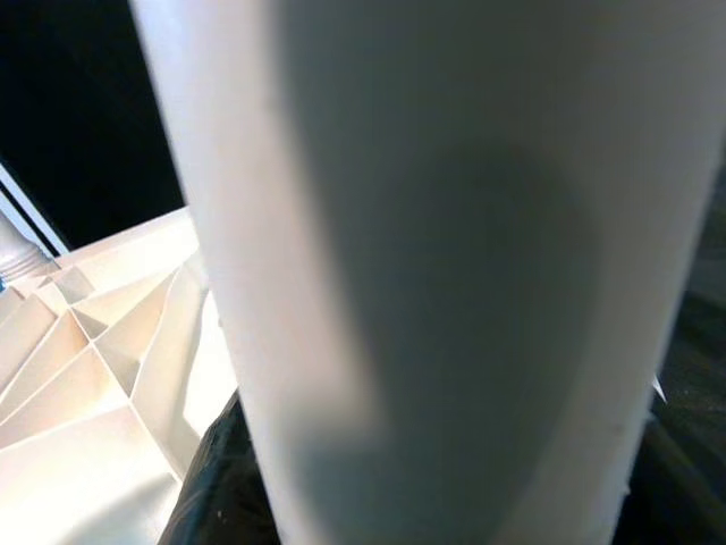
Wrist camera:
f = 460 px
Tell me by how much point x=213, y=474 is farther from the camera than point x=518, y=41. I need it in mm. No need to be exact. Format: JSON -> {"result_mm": 23}
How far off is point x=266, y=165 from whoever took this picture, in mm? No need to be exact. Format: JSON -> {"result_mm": 47}
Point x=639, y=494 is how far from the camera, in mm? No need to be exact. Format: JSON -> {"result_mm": 64}
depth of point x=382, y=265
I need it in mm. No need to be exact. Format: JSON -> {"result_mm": 48}
